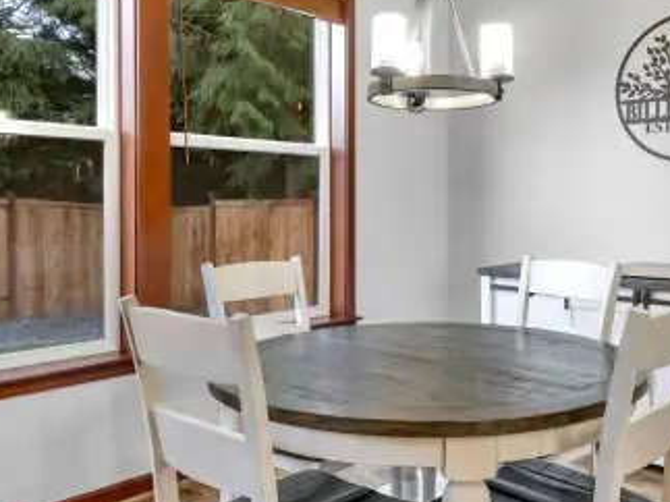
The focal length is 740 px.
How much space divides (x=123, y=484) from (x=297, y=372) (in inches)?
59.4

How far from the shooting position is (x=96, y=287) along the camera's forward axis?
3081mm

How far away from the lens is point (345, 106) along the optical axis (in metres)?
3.75

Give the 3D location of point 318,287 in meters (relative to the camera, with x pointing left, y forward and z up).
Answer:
(0.07, 3.86, -0.18)

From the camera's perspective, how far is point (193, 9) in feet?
10.8

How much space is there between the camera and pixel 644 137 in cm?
345

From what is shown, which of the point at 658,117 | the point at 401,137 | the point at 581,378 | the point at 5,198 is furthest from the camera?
the point at 401,137

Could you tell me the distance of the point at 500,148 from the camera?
4.09 meters

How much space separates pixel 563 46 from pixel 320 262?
1703 mm

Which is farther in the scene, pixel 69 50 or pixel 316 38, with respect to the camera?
pixel 316 38

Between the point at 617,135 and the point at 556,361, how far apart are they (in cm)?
205

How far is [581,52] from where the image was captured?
145 inches

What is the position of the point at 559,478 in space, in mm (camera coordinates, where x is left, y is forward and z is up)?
(-572, 1868, -577)

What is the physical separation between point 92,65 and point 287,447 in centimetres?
203

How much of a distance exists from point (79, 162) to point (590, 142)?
7.84 feet

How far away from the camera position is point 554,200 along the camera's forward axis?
12.6 feet

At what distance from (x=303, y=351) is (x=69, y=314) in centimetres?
132

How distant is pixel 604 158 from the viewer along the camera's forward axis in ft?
11.9

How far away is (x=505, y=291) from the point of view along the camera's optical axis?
3499 millimetres

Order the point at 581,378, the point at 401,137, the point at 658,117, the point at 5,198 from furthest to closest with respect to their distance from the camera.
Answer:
the point at 401,137 > the point at 658,117 > the point at 5,198 > the point at 581,378

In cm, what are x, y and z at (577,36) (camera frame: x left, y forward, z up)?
(-126, 370, 112)

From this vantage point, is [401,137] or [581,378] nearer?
[581,378]

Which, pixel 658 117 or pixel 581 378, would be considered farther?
pixel 658 117
